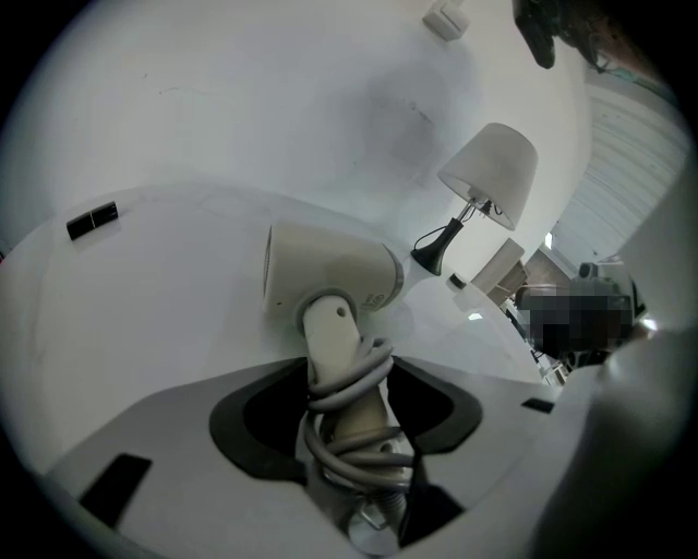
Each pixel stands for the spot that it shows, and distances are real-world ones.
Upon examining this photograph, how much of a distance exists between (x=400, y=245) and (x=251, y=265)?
0.37 meters

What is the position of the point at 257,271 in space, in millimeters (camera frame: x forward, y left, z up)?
(164, 96, 8)

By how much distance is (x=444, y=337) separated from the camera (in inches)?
8.84

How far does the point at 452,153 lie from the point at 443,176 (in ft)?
0.40

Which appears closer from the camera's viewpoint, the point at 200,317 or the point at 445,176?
the point at 200,317

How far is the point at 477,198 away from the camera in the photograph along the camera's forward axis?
28.5cm

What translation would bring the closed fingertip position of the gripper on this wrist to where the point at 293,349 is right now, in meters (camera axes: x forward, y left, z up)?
(0.021, 0.054, -0.007)

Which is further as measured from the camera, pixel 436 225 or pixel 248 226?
pixel 436 225

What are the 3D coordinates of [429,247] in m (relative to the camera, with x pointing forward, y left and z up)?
(0.380, -0.203, 0.079)

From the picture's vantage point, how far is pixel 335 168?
0.32 meters

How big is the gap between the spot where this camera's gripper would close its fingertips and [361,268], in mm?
61

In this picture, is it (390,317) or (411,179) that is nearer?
(390,317)

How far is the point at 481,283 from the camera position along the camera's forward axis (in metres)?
0.77

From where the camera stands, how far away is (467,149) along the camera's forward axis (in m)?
0.23

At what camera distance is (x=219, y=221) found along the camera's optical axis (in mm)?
190

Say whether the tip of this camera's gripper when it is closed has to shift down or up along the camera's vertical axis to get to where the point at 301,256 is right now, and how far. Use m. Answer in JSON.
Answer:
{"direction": "up", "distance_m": 0.067}

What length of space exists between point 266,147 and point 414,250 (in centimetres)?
40.8

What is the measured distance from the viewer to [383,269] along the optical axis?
0.390ft

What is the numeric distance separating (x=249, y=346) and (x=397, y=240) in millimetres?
426

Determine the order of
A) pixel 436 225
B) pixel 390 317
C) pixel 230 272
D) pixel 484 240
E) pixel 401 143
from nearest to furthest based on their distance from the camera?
pixel 230 272 < pixel 390 317 < pixel 401 143 < pixel 436 225 < pixel 484 240

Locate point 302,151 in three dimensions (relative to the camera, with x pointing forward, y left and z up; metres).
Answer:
(0.280, 0.091, 0.260)

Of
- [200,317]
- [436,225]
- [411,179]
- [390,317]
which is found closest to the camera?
[200,317]

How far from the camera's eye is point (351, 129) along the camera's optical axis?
272 millimetres

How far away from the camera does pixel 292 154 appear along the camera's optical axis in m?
0.28

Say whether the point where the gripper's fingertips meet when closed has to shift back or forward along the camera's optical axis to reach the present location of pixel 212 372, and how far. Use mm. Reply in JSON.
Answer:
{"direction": "back", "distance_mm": 26}

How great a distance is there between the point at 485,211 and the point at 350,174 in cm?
34.3
